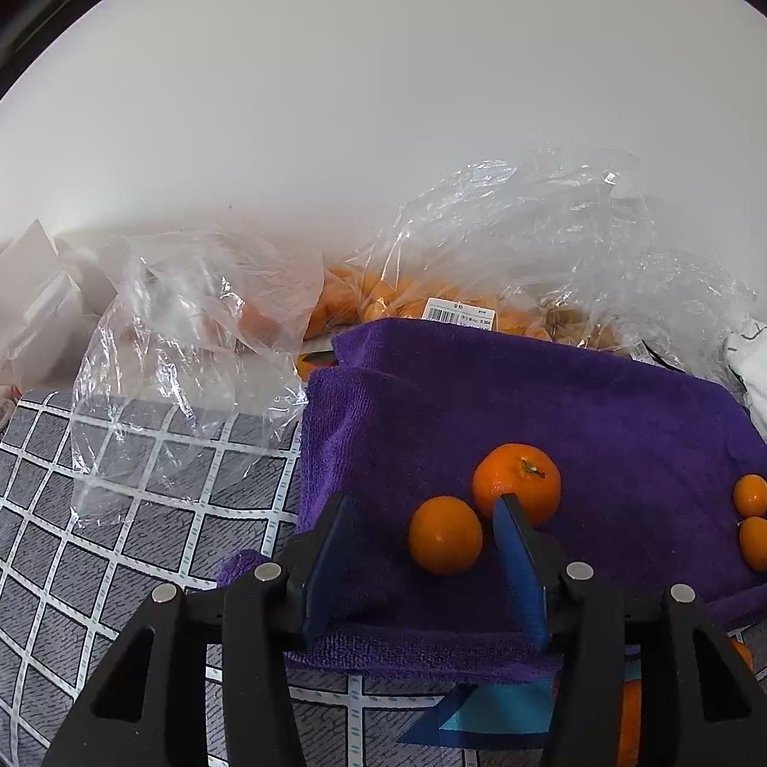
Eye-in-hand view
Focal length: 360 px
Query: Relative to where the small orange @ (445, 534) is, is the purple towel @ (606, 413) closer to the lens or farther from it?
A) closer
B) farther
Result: B) farther
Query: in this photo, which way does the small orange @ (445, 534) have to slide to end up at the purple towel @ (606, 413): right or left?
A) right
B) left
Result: A) right
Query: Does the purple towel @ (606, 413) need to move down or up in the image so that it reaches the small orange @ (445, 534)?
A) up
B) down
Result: B) down
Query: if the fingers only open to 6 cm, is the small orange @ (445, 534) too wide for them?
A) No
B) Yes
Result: A) No
